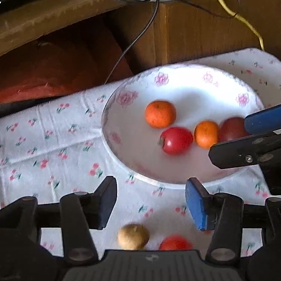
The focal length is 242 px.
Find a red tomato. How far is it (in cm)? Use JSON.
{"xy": [176, 140], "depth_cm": 23.9}
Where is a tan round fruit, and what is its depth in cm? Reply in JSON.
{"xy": [133, 236], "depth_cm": 18.0}
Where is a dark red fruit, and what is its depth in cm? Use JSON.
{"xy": [231, 128], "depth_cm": 21.3}
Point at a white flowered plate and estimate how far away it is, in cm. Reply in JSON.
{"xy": [136, 92], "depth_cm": 30.6}
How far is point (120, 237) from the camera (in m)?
0.182
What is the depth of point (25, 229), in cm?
6.7
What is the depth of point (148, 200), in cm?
22.5
